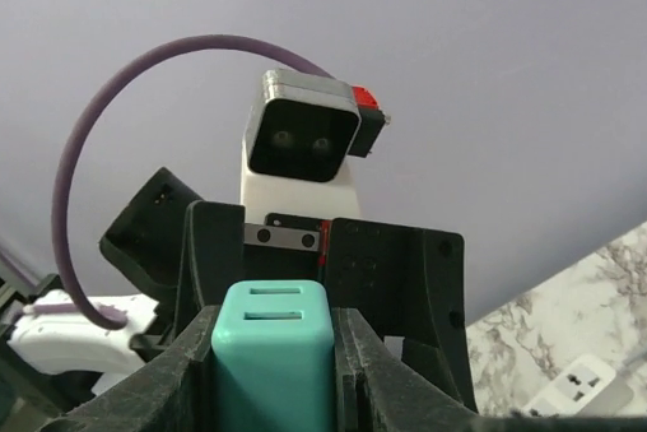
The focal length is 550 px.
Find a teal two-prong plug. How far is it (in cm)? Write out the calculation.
Pixel: (271, 338)
Edge pixels: (216, 403), (334, 399)
Size in the image = √((334 - 216)² + (403 - 399)²) = 118 px
Physical size ≈ 2.3 cm
Depth = focal length × physical size / size in the image = 550 × 2.3 / 118 = 10.7 cm
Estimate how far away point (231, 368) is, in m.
0.107
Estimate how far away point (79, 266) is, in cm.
79.1
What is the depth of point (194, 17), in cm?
61.9
